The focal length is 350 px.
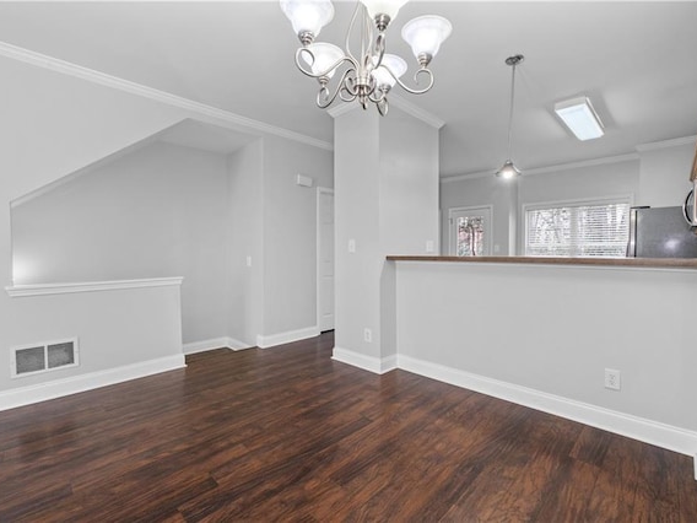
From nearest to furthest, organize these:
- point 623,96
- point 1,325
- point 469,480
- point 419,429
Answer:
1. point 469,480
2. point 419,429
3. point 1,325
4. point 623,96

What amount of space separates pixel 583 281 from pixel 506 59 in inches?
70.2

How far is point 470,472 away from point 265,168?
3642 millimetres

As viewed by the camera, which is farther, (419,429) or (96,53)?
(96,53)

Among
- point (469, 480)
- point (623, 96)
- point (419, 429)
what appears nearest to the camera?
point (469, 480)

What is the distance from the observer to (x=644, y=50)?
2535 mm

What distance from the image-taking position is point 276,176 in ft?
14.3

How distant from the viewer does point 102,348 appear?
3166 millimetres

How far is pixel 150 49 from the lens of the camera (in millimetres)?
2664

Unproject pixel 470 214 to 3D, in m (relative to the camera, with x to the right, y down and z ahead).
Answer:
(2.44, -0.94, 6.97)

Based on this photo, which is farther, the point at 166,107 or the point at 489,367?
the point at 166,107

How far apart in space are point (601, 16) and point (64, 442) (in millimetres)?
4270

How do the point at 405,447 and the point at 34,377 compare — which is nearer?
the point at 405,447

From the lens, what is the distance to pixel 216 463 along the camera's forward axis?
1979mm

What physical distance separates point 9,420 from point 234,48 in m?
3.07

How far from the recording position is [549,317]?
249 centimetres

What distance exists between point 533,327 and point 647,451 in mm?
918

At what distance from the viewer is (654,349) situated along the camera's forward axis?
2.07 m

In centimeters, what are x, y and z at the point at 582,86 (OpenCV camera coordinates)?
(213, -159, 315)

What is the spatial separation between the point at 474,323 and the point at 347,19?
2.40m

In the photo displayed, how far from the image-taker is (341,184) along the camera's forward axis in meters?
3.71

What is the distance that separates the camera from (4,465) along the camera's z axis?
2013 mm

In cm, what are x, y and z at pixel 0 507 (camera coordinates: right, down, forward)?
(-160, 114, 169)
